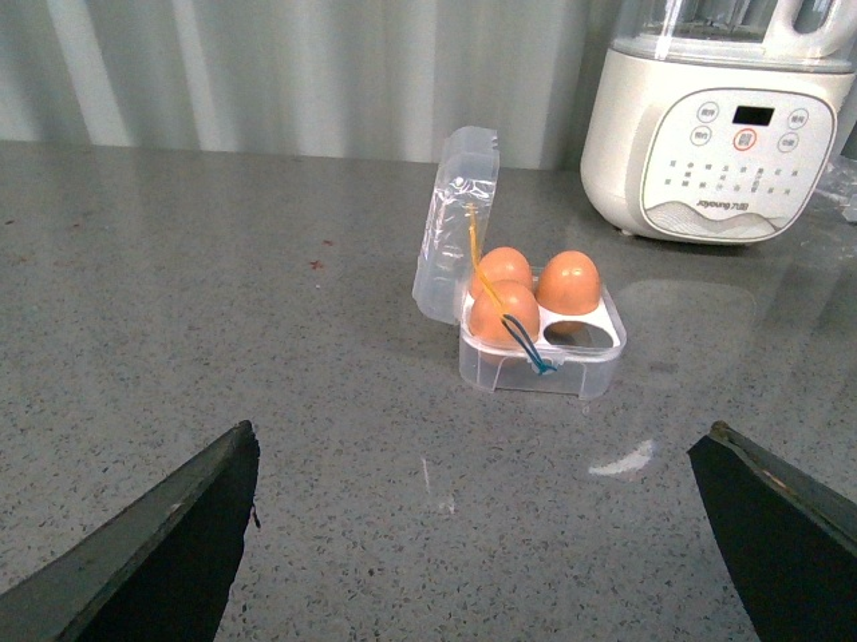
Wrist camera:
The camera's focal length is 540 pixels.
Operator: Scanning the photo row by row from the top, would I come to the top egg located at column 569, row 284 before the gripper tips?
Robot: Yes.
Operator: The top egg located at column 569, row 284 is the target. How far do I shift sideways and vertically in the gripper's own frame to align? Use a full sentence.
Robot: To center the top egg located at column 569, row 284 on the tool axis, the gripper moves 8.1 cm right and 7.4 cm down.
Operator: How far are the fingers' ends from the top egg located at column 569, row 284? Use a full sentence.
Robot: Measured at the fingertips, my distance to the top egg located at column 569, row 284 is 25.3 cm.
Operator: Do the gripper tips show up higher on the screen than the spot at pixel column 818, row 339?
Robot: No.
